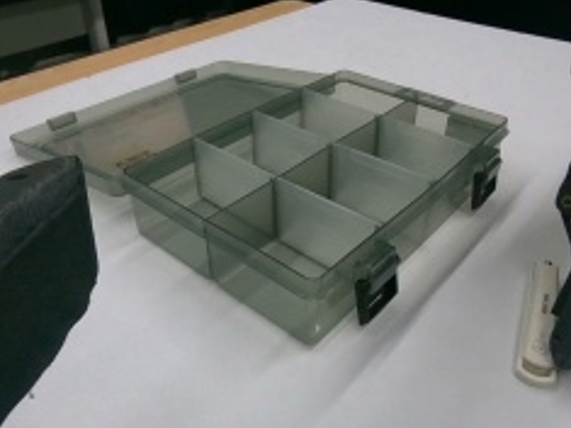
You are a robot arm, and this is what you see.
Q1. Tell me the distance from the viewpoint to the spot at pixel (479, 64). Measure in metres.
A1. 0.532 m

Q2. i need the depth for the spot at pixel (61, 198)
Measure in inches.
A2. 3.2 in

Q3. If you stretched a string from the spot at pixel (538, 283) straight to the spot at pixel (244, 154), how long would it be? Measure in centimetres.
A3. 18.6 cm

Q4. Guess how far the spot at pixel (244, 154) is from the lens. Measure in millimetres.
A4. 337 mm

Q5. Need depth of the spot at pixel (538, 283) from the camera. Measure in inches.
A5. 10.1 in

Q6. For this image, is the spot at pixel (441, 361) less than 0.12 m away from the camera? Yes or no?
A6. No

